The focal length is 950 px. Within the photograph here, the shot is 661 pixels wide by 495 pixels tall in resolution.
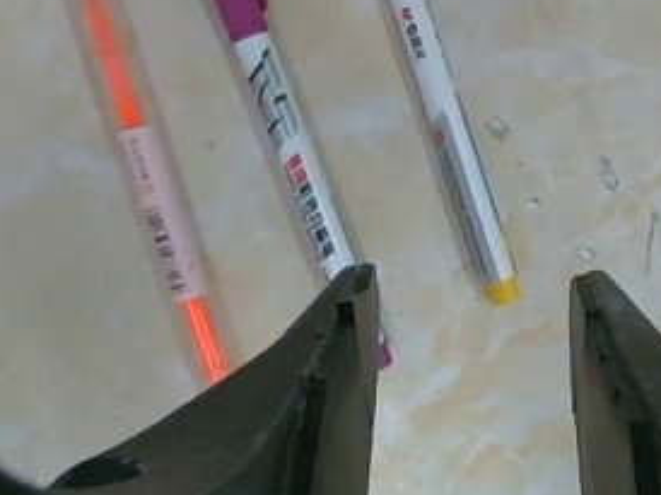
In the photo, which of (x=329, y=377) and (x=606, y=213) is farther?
(x=606, y=213)

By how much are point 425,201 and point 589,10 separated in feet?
0.252

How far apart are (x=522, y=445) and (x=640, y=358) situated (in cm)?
19.0

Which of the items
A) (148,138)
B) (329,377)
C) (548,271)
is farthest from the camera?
(548,271)

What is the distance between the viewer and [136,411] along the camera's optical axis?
27.6 centimetres

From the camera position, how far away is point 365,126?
27.3 centimetres

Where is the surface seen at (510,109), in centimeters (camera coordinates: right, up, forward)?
(5.4, 4.1, 27.6)

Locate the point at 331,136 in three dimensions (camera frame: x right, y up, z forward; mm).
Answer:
(1, 32, 272)

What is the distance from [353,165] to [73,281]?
8.2 cm

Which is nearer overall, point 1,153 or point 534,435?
point 1,153

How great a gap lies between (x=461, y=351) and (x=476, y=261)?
1.07 inches

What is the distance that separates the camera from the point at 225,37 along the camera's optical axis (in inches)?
10.50

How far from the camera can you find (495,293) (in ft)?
0.901

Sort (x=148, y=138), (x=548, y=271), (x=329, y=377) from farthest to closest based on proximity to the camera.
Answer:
1. (x=548, y=271)
2. (x=148, y=138)
3. (x=329, y=377)

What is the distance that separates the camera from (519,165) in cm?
27.8

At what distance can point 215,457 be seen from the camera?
8.2cm

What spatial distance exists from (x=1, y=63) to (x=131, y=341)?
8.2 centimetres

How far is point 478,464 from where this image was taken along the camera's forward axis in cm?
28.7

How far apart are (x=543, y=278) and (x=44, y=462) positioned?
0.149 meters

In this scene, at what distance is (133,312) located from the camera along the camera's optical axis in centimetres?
27.3

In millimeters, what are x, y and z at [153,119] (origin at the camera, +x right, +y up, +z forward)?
(-48, 36, 268)

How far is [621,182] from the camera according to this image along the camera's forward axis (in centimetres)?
28.1
